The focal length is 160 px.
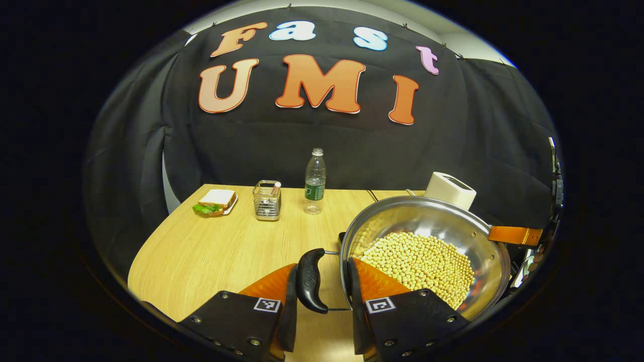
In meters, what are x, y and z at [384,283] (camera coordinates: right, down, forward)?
(0.043, 0.078, 0.085)

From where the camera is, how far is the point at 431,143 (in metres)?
0.710

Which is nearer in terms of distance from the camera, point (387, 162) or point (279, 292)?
point (279, 292)

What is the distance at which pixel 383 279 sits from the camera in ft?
0.300

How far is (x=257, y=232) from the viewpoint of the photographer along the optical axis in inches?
16.02

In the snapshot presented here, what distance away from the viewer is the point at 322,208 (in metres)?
0.532

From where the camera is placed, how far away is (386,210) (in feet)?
0.752

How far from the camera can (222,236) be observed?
35.8cm

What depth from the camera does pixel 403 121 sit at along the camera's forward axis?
65.5 centimetres

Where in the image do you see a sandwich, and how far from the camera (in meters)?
[215, 201], 0.433 meters

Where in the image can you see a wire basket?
[267,200]

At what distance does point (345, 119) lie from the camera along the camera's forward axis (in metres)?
0.645

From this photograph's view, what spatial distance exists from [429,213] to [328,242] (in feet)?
0.876

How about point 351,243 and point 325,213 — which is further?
point 325,213

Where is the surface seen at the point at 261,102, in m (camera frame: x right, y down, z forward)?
(-0.256, -0.395, 0.575)

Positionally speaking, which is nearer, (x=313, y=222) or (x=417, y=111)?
(x=313, y=222)

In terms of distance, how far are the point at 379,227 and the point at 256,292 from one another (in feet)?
0.675

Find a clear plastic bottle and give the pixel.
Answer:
[315,182]

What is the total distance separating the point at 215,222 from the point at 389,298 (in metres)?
0.500

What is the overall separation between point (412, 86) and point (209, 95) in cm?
98.9
